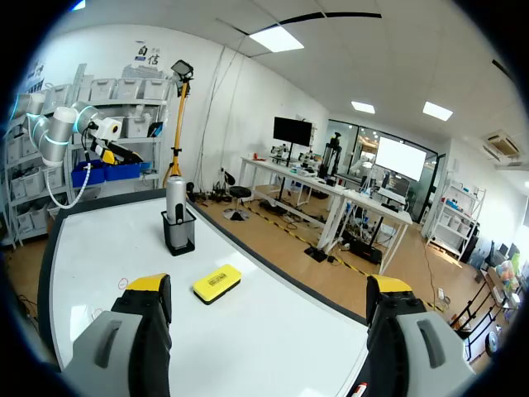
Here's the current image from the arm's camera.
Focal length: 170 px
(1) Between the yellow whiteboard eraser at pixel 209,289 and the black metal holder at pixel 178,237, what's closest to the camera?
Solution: yellow whiteboard eraser
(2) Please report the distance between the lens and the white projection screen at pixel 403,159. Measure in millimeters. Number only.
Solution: 1491
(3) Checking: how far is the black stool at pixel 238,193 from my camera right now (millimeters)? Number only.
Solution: 2078
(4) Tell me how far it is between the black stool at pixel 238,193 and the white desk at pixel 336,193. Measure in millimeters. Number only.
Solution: 1130
